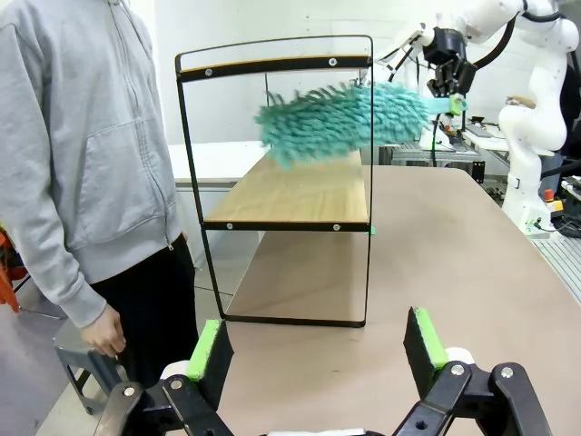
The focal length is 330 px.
<question>What's the spatial distance between the point at (236, 164) and the point at (349, 306), in millimeters? Just the number.</question>
<answer>863</answer>
<question>is the point at (339, 63) closer than 100 mm to the camera
Reply YES or NO.</question>
<answer>NO</answer>
<question>If I'm looking through this camera, how far away is the point at (236, 164), in millimeters? Just the number.</question>
<answer>1194</answer>
<question>Which one is more in the foreground, the point at (56, 329) or the point at (40, 385)?</question>
<answer>point at (40, 385)</answer>
<question>From this vantage point, how far off is the point at (349, 306), in millimeters? Just the number.</question>
<answer>475</answer>
<question>How long would a straight line from the point at (54, 415) to the point at (339, 63) be, in millimeters? Just the number.</question>
<answer>1688</answer>
<question>how much deeper in the frame is the point at (54, 415) than the point at (352, 220)
Give it in millimeters. Just the number.</question>
<answer>667</answer>
<question>What is the true 3D distance from the point at (56, 329) to the point at (352, 220), in millimeters? Just the number.</question>
<answer>2007</answer>
